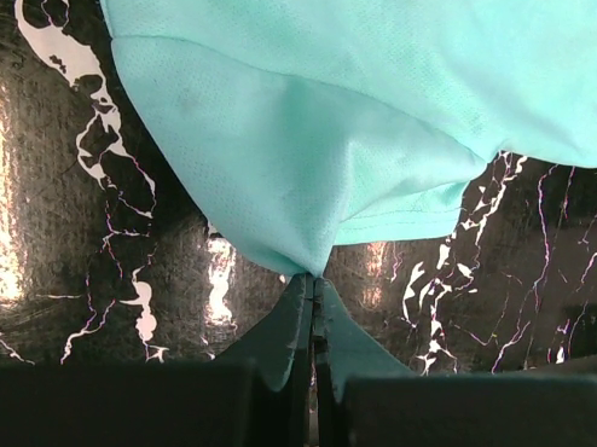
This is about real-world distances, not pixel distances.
A straight line from the spot at pixel (334, 325) to the spot at pixel (283, 331) would be 1.1 centimeters long.
Of the spot at pixel (525, 46) and the spot at pixel (551, 237), the one nearer the lens is the spot at pixel (525, 46).
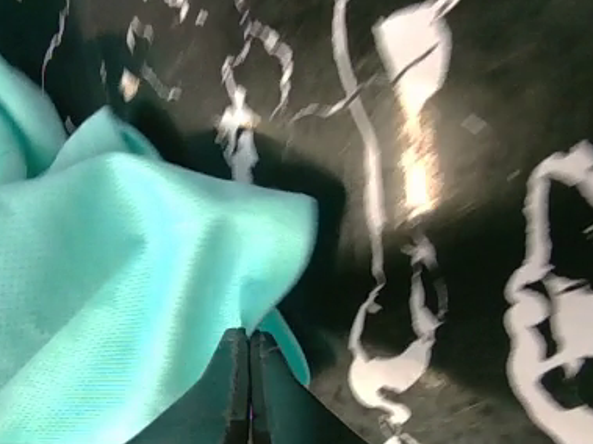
A straight line from the spot at pixel (420, 354) to the spot at pixel (348, 247) would be 3.0 centimeters long.
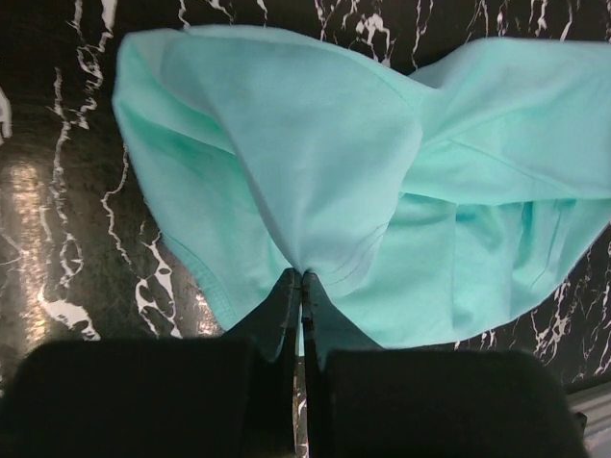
A straight line from the spot at pixel (350, 93) to the spot at pixel (506, 63) would be 17.3 centimeters long.
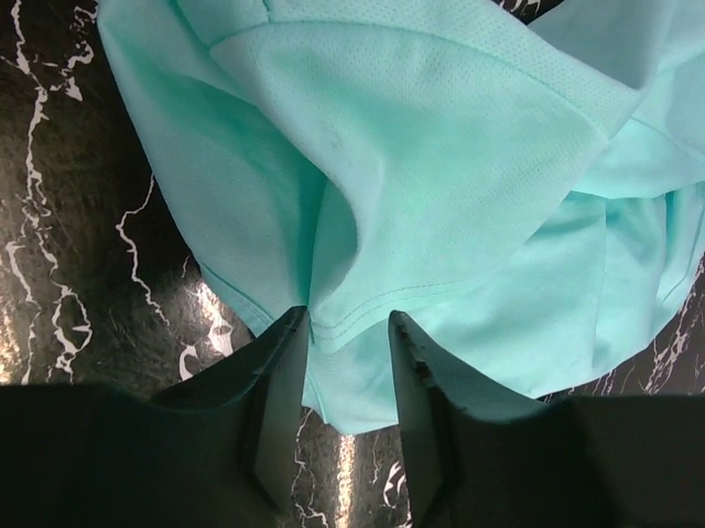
A straight line from the spot at pixel (177, 108) to the spot at pixel (285, 392) would be 9.3 centimeters long.
